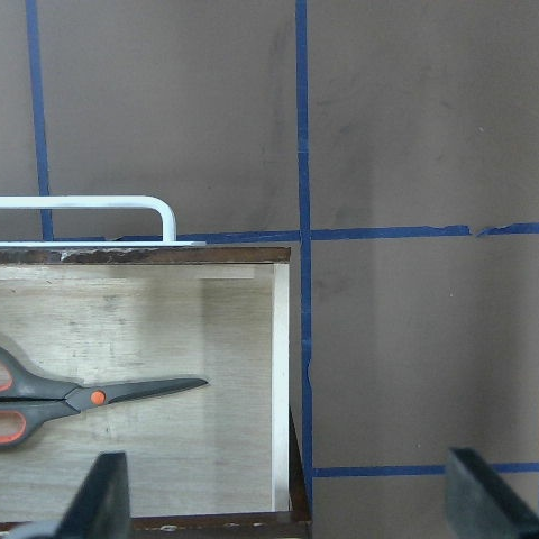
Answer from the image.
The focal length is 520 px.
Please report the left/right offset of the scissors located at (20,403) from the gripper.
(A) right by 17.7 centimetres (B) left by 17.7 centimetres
B

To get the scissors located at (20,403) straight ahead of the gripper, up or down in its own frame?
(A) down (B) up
A

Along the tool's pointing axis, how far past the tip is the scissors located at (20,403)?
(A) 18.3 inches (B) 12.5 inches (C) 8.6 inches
C

